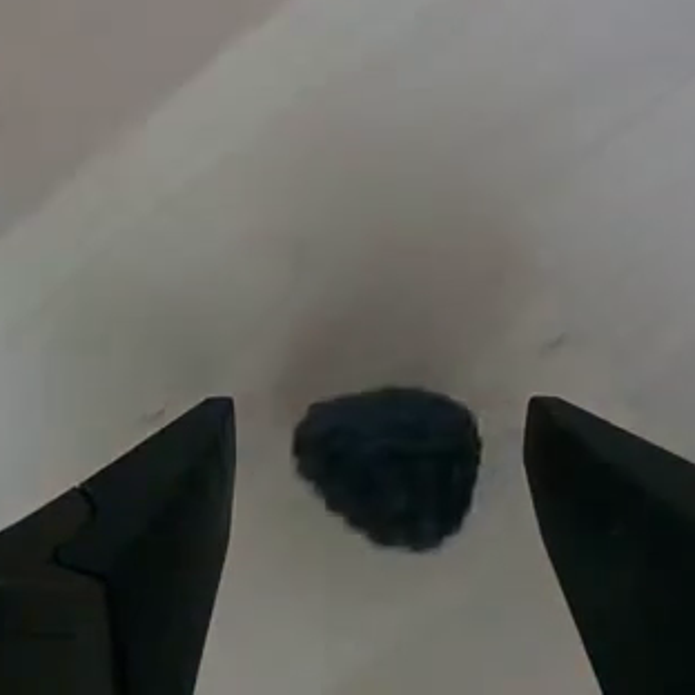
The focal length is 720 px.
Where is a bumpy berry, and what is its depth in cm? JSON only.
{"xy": [390, 466], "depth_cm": 11.1}
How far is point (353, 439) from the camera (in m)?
0.113
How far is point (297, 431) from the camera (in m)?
0.119
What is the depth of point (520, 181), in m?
0.113
